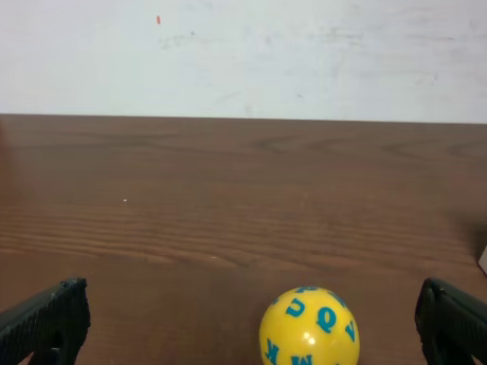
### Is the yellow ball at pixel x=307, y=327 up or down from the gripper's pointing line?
Down.

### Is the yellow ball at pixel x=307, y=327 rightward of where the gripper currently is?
Yes.

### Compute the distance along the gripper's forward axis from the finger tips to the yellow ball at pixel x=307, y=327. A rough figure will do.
Approx. 7 centimetres.

